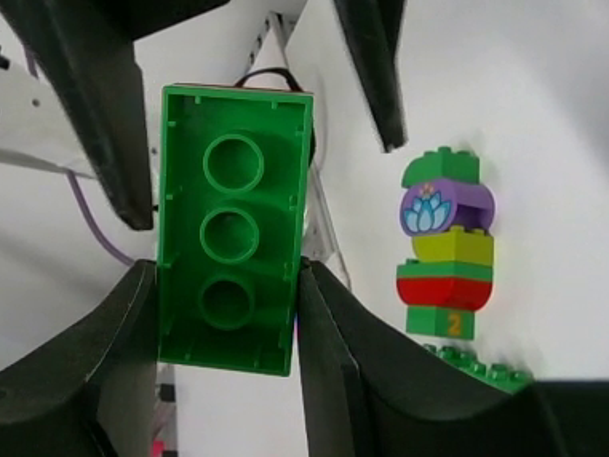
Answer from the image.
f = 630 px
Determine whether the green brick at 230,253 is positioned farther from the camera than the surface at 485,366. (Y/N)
N.
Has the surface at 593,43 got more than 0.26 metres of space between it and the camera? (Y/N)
Y.
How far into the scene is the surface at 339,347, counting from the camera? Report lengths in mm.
Somewhere near 93 millimetres.
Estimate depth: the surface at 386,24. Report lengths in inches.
Somewhere near 6.6 inches.
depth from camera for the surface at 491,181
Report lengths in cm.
43.6 centimetres, roughly.
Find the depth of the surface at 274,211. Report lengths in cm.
I'd say 13.8 centimetres.
